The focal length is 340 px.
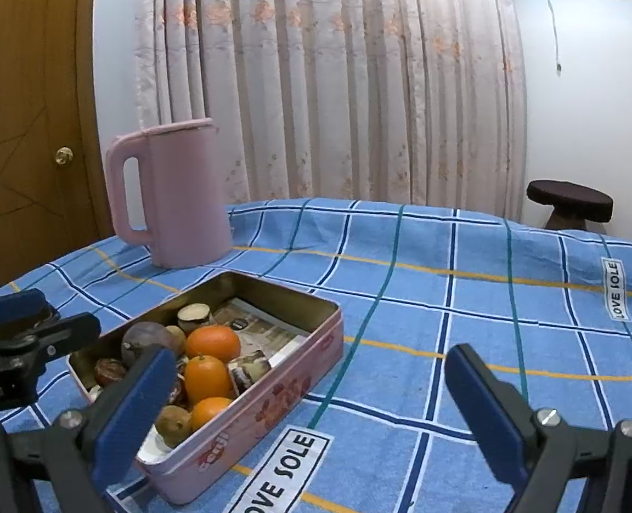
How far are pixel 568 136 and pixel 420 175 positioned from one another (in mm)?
1458

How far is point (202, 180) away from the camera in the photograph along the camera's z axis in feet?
1.503

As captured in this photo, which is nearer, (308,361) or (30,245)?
(308,361)

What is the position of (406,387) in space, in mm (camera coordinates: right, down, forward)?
(71, 102, 241)

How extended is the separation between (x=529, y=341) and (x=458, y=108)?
1779mm

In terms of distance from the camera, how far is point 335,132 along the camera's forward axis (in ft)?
4.278

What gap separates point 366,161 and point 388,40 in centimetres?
56.8

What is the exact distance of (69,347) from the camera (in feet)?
0.436

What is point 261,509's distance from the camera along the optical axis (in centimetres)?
15.1

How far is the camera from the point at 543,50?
5.582 ft

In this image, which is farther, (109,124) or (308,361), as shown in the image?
(109,124)

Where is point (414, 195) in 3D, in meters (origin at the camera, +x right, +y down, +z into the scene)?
(0.489, -0.299, 1.602)

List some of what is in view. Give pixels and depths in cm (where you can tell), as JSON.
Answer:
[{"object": "pink metal tin", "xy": [263, 419], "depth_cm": 20.4}, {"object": "purple passion fruit", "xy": [142, 339]}, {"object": "pink kettle", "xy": [170, 197], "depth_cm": 44.4}, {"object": "stool", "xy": [570, 202], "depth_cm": 152.6}]

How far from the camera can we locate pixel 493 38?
5.350 feet

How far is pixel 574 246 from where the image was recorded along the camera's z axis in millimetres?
339

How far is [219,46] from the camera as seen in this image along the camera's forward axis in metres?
0.928

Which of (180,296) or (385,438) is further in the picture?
(180,296)

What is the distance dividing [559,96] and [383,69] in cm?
160.6
